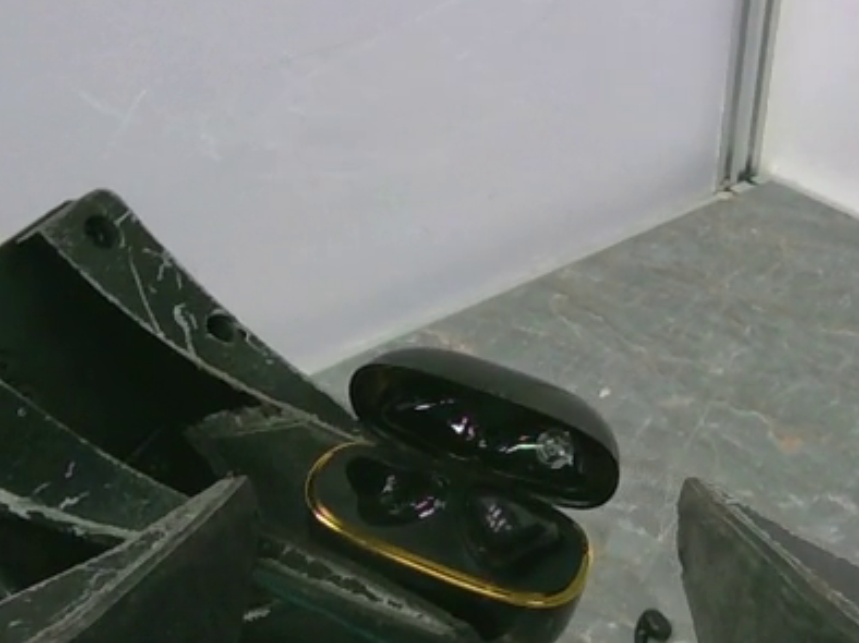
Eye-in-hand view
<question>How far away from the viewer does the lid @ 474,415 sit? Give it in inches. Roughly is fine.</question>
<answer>It's roughly 6 in from the lens.</answer>
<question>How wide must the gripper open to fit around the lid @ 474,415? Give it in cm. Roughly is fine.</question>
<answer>Around 2 cm, I'd say.</answer>
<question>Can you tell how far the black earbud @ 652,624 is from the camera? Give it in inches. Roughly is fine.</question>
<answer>Depth: 18 in.</answer>
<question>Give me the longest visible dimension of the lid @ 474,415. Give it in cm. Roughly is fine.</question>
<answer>Somewhere around 5 cm.</answer>
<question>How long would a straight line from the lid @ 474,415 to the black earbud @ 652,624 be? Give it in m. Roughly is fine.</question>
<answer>Estimated: 0.33 m.</answer>
